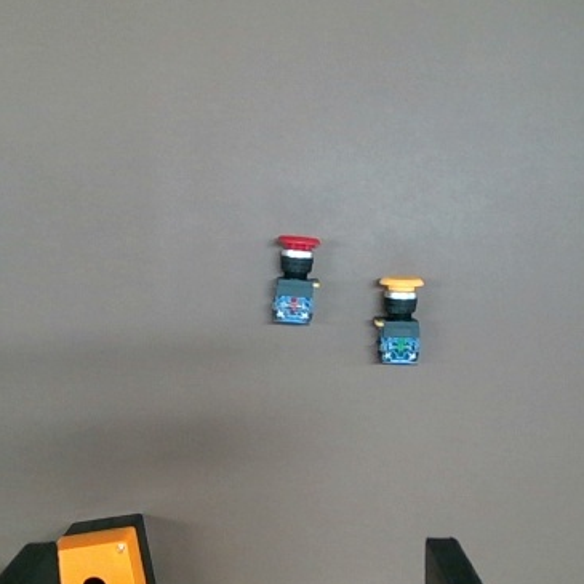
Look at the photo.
- the red cap offset from gripper (L/R): right: 22 mm
- the red cap depth value: 541 mm
- Vertical gripper aim correction toward the red cap (wrist cam): up
